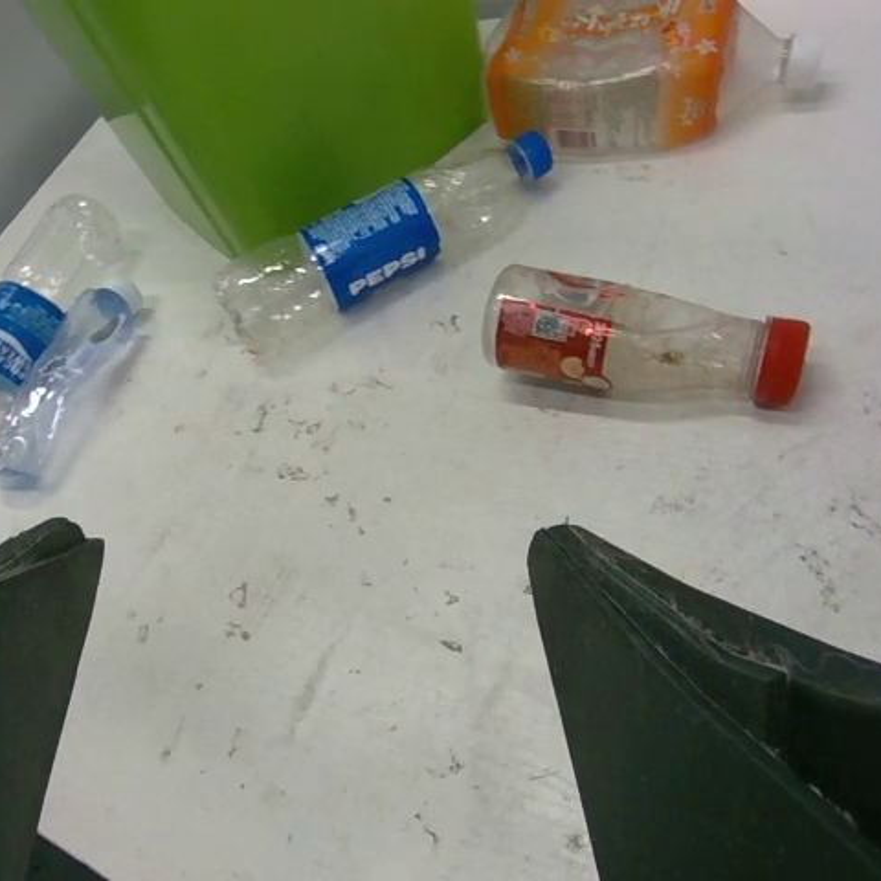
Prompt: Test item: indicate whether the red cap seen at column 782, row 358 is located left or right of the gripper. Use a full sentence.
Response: To reach the red cap seen at column 782, row 358, the hand has to go right.

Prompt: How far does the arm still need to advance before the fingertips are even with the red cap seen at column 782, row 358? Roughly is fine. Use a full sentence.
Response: The fingertips would draw level with the red cap seen at column 782, row 358 after a forward move of 17 centimeters.

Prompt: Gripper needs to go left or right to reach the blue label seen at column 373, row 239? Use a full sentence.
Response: Compared with the jaws, the blue label seen at column 373, row 239 is off to the right.

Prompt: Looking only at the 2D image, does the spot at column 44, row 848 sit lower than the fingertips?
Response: Yes.

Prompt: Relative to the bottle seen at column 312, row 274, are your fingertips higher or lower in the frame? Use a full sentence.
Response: In the frame, the fingertips appear lower than the bottle seen at column 312, row 274.

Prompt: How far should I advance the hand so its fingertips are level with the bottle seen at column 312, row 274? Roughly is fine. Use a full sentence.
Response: The forward distance from the fingertips along the approach axis to the bottle seen at column 312, row 274 is 32 centimeters.

